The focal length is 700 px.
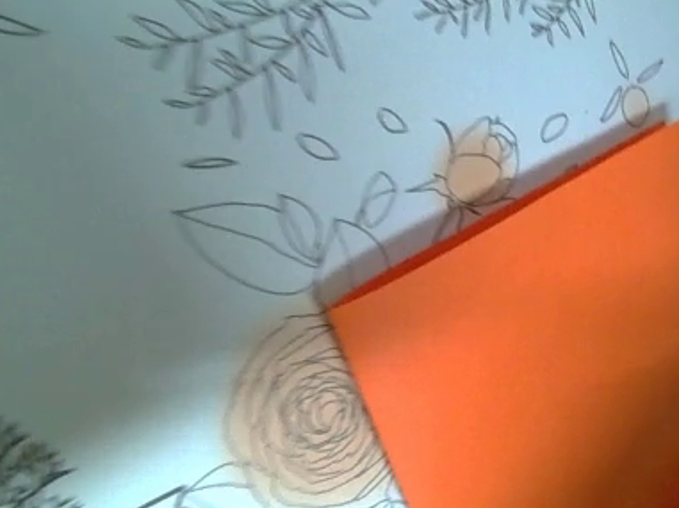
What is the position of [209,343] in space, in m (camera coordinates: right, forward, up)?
(-0.021, 0.119, -0.015)

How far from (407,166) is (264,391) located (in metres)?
0.049

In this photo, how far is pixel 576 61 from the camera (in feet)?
0.487

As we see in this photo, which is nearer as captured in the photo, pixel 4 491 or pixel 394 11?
pixel 4 491

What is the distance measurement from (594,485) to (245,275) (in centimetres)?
10.2

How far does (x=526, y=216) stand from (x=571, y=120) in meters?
0.026

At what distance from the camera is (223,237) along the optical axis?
0.119 metres

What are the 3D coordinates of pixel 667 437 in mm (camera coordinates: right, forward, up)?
(86, 169, -48)

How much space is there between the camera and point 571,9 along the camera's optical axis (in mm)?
147

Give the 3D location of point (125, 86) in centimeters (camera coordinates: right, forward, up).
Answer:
(-3.1, 11.1, 2.5)

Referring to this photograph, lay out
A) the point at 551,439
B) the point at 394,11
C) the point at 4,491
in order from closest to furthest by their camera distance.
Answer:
the point at 4,491 → the point at 394,11 → the point at 551,439

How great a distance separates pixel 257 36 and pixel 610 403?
11.2 cm

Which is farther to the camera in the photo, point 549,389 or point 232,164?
point 549,389

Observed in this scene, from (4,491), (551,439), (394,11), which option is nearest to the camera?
(4,491)

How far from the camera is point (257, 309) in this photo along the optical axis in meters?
0.122

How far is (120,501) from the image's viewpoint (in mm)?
114

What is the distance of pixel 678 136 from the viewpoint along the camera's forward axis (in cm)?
15.9

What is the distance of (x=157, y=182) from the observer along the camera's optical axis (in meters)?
0.114

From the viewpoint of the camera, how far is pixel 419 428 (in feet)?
0.440

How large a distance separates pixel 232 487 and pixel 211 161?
56mm

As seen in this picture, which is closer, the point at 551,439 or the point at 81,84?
the point at 81,84

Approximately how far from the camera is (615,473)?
16.2 cm

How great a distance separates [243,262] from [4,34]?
0.046 meters
